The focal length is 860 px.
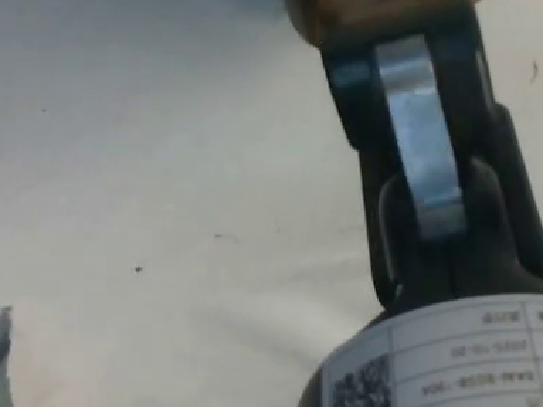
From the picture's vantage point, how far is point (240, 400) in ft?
2.173

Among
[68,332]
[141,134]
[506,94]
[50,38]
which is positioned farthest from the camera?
[68,332]

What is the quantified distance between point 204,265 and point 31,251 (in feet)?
0.302

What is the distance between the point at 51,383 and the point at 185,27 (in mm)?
309

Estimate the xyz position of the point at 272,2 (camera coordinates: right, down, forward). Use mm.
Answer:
(0, -67, 284)

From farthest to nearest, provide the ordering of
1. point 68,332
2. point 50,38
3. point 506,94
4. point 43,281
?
1. point 68,332
2. point 43,281
3. point 506,94
4. point 50,38

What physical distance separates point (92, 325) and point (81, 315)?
0.018 metres

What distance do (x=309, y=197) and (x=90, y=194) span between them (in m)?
0.106

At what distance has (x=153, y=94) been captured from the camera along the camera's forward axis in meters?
0.310

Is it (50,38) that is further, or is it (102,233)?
(102,233)

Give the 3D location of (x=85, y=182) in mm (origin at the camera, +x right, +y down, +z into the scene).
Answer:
(-74, -9, 349)

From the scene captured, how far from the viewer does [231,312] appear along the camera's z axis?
19.97 inches

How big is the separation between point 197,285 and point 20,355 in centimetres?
9.7

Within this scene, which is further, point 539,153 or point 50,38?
point 539,153

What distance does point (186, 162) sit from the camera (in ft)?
1.166

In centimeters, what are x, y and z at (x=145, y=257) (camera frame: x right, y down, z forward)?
(-6.0, 2.6, 41.9)

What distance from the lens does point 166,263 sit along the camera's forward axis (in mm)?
430

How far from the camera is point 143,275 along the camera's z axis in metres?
0.435

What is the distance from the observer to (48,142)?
0.320m

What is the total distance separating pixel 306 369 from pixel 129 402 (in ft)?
0.429

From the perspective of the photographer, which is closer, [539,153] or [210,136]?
[210,136]

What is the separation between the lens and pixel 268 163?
372 millimetres

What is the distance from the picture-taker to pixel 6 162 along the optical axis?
0.324 metres
